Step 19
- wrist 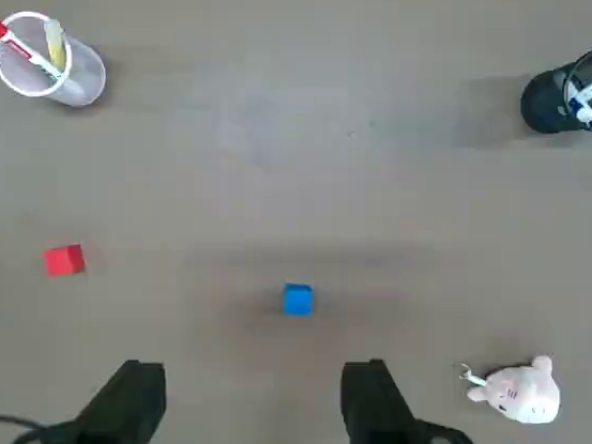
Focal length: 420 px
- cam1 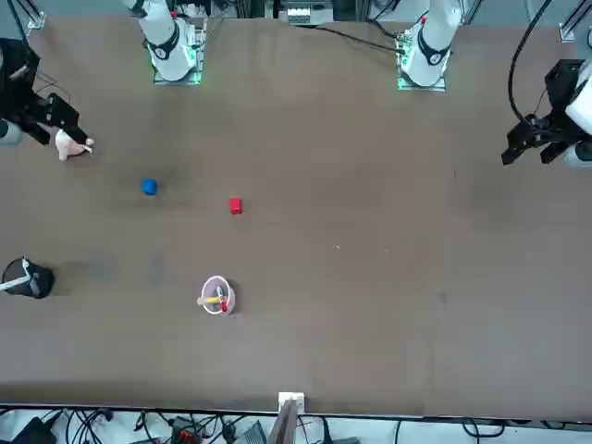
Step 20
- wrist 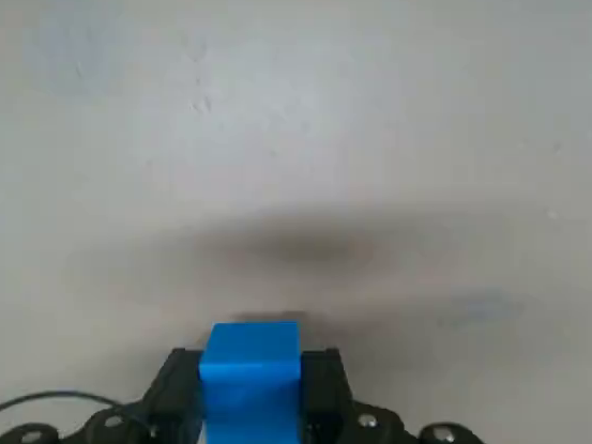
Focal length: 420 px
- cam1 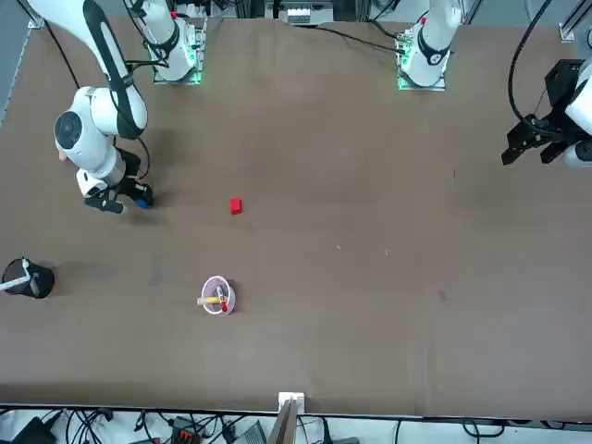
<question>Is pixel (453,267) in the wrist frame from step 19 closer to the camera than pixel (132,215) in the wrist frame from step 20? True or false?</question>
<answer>False</answer>
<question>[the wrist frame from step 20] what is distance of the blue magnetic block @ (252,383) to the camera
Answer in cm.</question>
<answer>12.9</answer>
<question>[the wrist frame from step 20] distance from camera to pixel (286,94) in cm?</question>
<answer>18.8</answer>
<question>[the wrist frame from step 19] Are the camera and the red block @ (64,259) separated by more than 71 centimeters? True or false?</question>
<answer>False</answer>
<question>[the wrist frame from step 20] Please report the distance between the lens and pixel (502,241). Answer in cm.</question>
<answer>19.8</answer>
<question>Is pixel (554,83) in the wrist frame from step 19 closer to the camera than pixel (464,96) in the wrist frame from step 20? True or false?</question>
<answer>False</answer>
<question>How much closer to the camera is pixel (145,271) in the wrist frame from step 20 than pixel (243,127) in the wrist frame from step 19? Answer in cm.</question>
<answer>37.1</answer>
